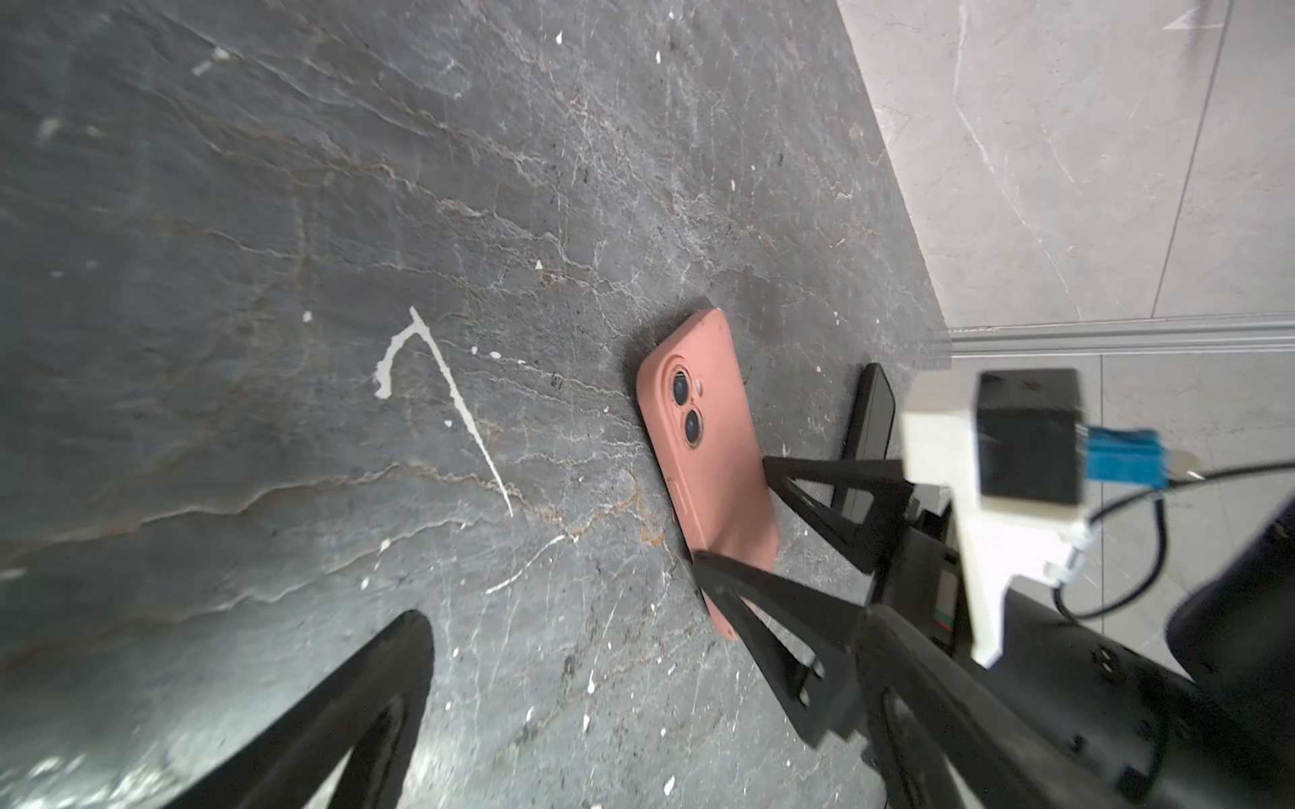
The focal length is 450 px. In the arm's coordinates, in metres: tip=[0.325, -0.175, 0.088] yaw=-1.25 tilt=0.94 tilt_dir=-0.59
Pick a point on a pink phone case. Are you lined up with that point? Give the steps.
Pink phone case: pixel (712, 473)
Where the gripper would land if it went straight down: (470, 565)
Error right in the picture ≈ 0.109 m
Error up in the picture ≈ 0.017 m
Picture right, in the arm's axes = (cos(yaw), sin(yaw)) = (cos(-1.25), sin(-1.25)) = (0.315, -0.949)
Picture up, in the arm's axes = (-sin(yaw), cos(yaw)) = (0.949, 0.315)
Move = error right × picture right + error up × picture up = 0.109 × (0.315, -0.949) + 0.017 × (0.949, 0.315) = (0.050, -0.098) m
Goal = tip + move = (0.325, -0.175) + (0.050, -0.098) = (0.375, -0.273) m
Distance to move = √(0.050² + (-0.098)²) = 0.110 m
Lined up (within 0.02 m)? 0.110 ≥ 0.02, so no
